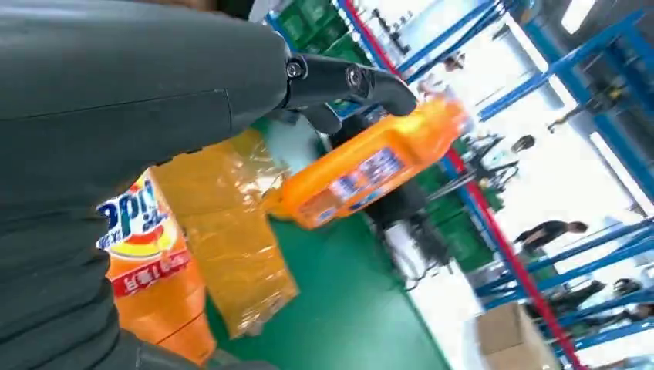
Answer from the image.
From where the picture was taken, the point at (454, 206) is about 2.27m away.
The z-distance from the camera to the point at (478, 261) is 2.22m.
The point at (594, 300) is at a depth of 3.13m.
